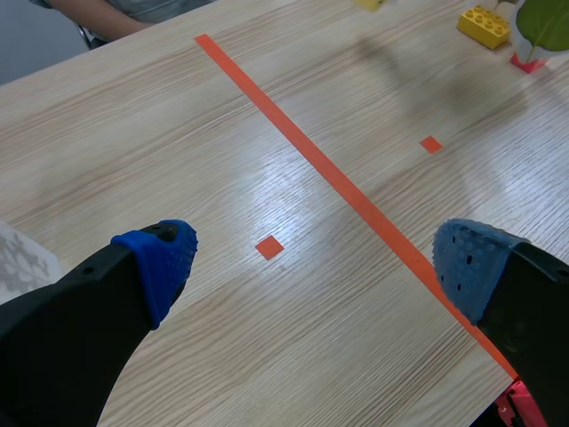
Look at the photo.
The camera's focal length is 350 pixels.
Does the camera see the point at (x=221, y=397) from a shorter distance than the point at (x=127, y=345)? (Y/N)
Answer: N
In this picture, how far from the camera is the point at (x=462, y=76)?
Answer: 42.9 cm
How far is the point at (x=214, y=398) from me, looking through this camera?
Answer: 27.1 cm
Is it the point at (x=204, y=111) or the point at (x=225, y=351) that's farther from the camera?
Answer: the point at (x=204, y=111)
Depth reading at the point at (x=552, y=232)?
Answer: 33.2 cm
